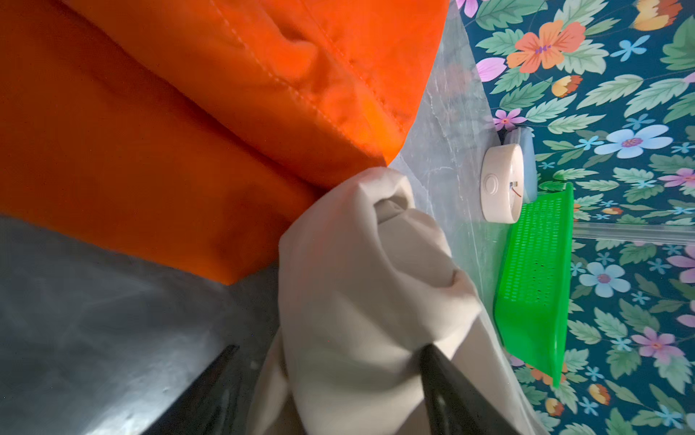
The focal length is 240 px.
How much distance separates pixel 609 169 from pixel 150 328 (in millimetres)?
779

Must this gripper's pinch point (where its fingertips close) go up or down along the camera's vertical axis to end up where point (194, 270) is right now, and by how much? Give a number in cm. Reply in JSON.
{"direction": "up", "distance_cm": 3.1}

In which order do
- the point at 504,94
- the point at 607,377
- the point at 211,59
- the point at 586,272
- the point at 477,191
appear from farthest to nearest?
the point at 586,272
the point at 607,377
the point at 504,94
the point at 477,191
the point at 211,59

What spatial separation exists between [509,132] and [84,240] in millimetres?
607

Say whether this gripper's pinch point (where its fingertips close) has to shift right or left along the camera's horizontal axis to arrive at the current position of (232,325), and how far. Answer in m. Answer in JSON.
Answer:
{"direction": "left", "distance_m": 0.049}

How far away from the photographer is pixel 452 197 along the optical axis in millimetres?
311

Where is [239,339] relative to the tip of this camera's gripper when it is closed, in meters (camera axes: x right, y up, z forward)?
(-0.046, -0.005, 0.028)

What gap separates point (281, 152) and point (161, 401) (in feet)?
0.356

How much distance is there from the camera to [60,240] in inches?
3.10

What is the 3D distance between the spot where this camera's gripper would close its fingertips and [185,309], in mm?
65

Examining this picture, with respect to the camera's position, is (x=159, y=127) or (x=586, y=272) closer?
(x=159, y=127)

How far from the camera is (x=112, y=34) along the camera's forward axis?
2.82 inches

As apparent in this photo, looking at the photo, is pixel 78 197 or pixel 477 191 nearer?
pixel 78 197

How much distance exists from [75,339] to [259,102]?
0.098m

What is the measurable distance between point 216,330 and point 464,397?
10.2 centimetres

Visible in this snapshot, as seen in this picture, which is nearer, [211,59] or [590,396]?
[211,59]

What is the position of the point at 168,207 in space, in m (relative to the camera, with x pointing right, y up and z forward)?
(-0.062, 0.004, 0.091)

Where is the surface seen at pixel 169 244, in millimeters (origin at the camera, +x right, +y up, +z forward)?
(-63, -9, 94)

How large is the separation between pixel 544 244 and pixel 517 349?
0.214 metres

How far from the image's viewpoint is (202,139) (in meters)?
0.095

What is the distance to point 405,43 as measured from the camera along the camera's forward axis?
0.610 feet

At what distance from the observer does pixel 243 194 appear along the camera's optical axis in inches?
4.08

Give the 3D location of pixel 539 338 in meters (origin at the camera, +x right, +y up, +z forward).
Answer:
(0.356, -0.190, 0.417)

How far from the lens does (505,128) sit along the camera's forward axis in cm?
48.8

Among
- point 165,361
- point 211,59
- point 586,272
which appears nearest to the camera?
point 211,59

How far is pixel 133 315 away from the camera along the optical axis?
9.2 cm

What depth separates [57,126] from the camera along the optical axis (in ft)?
0.240
